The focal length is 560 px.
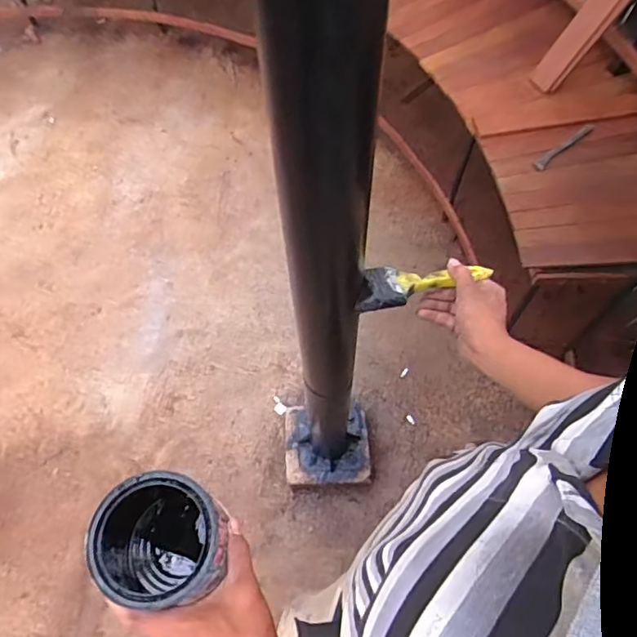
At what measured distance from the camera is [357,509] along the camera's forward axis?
1.42 meters

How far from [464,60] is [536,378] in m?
1.18

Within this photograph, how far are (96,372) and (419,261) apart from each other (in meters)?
1.06

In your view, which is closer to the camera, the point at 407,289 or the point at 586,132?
the point at 407,289

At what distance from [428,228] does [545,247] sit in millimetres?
675

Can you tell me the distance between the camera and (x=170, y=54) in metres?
2.39

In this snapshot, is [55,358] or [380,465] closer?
[380,465]

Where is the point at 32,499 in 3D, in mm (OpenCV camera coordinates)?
(-762, 482, 1481)

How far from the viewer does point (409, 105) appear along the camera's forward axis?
204.1cm

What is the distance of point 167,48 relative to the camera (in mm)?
2408

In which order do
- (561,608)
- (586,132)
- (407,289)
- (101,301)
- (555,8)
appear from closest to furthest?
(561,608) < (407,289) < (586,132) < (555,8) < (101,301)

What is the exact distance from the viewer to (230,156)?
201.4cm

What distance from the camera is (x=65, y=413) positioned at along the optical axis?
1589 millimetres

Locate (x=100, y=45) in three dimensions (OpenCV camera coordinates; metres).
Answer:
(-0.961, -1.202, 2.447)

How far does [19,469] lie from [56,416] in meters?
0.17

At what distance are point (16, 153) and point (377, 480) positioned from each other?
1766 mm

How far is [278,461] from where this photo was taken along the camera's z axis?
150.7 centimetres

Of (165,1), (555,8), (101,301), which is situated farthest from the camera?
(165,1)

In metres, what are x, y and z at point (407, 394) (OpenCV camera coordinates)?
(0.253, 0.216, 1.576)

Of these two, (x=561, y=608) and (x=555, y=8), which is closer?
(x=561, y=608)

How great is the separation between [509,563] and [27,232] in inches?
79.63

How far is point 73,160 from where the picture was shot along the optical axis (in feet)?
6.67

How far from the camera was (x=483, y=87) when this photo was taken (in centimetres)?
146.6
